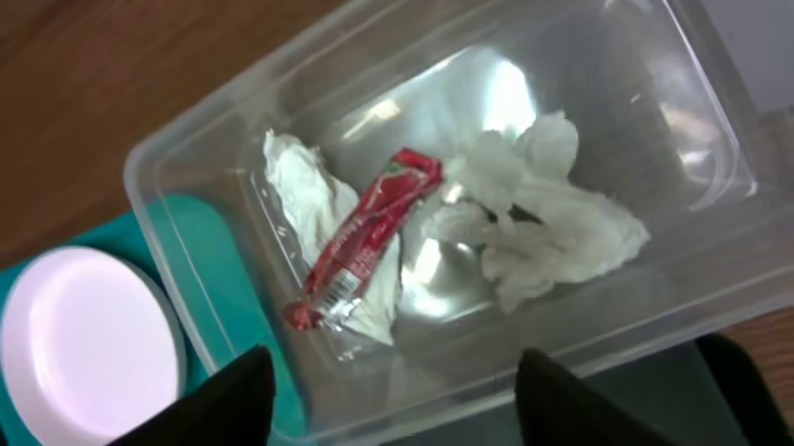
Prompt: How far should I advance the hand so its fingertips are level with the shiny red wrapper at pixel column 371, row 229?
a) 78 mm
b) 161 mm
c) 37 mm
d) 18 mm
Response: b)

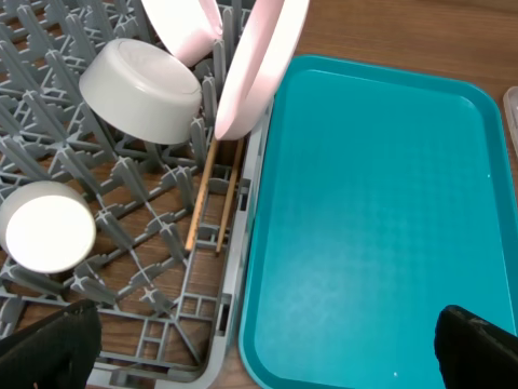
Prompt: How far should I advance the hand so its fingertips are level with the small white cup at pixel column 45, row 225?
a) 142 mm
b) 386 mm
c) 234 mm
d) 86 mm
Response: a)

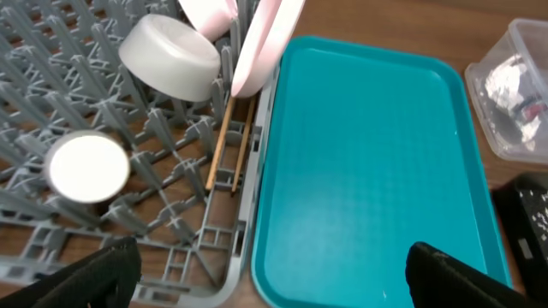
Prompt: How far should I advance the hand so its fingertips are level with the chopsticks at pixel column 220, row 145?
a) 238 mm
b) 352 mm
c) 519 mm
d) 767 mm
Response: a)

